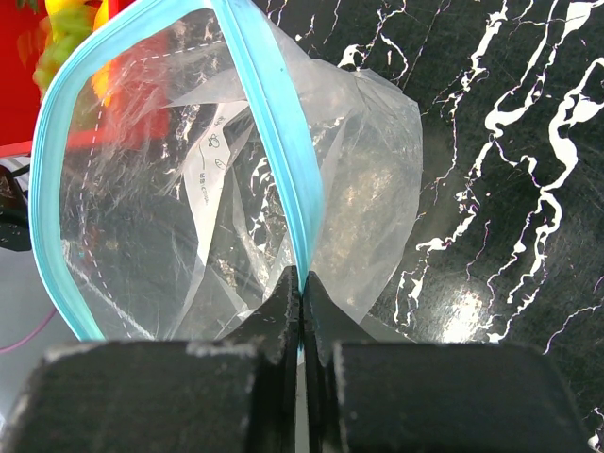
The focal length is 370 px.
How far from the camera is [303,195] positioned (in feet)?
0.35

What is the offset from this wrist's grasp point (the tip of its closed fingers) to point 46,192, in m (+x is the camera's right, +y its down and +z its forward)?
(-0.108, -0.035, 0.006)

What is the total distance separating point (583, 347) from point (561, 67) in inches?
7.40

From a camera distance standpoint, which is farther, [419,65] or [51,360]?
[419,65]

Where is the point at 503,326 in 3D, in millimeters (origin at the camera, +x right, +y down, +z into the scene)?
(144, 69, 266)

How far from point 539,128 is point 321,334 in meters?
0.25

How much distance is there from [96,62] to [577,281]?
29.6cm

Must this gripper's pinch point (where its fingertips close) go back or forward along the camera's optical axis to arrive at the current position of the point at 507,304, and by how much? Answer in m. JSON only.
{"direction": "forward", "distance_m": 0.116}

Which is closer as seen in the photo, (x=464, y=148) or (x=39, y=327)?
(x=464, y=148)

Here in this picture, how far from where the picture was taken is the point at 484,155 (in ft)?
0.88

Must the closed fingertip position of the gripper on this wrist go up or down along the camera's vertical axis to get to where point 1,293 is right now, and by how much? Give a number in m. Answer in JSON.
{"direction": "down", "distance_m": 0.087}

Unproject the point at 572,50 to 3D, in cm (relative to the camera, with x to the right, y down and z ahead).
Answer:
(17.6, -11.9, 24.1)

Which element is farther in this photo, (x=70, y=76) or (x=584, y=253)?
(x=584, y=253)

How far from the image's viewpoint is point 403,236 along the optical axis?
0.960ft

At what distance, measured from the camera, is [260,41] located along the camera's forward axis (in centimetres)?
10.2

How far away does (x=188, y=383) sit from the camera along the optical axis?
0.03 metres

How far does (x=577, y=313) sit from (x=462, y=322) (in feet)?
0.24

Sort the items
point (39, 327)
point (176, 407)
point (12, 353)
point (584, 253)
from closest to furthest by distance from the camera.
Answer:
point (176, 407), point (584, 253), point (39, 327), point (12, 353)

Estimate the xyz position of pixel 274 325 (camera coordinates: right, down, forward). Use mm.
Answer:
(-8, 23, 90)

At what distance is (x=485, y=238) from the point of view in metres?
0.27

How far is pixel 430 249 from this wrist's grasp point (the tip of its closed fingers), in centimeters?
17.1

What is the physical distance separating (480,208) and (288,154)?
21.6 cm

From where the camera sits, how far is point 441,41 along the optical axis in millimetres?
278

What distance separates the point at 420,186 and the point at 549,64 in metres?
0.12

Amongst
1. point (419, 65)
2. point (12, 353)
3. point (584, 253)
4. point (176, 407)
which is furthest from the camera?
point (12, 353)

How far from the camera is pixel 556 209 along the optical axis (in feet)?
0.81

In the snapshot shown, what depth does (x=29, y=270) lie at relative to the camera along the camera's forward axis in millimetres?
566
